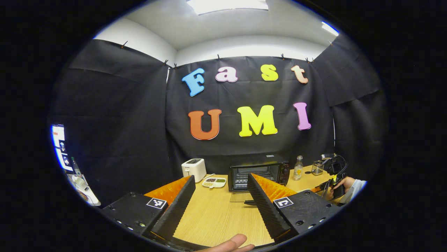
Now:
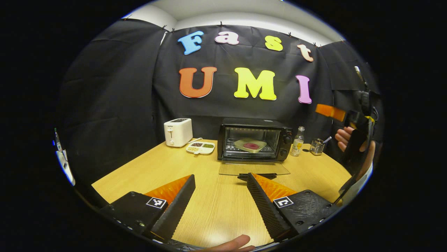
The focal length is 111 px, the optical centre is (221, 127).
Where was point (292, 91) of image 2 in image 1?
[291, 121]
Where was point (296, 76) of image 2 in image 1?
[293, 104]
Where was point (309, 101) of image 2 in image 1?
[308, 126]
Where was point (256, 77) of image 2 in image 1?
[257, 115]
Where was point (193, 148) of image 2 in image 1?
[208, 183]
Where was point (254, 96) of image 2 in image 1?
[257, 133]
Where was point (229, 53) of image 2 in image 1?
[230, 92]
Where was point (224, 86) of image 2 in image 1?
[229, 127]
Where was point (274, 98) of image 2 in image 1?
[275, 131]
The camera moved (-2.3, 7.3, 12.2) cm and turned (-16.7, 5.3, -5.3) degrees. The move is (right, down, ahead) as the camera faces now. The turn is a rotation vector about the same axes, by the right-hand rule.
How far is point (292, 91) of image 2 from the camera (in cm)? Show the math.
Match in image 1: (291, 121)
Lens distortion: too large to triangulate
Depth by eye ≈ 73.5 cm
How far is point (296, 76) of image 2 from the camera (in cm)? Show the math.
Match in image 1: (293, 104)
Lens distortion: too large to triangulate
Depth by eye ≈ 70.9 cm
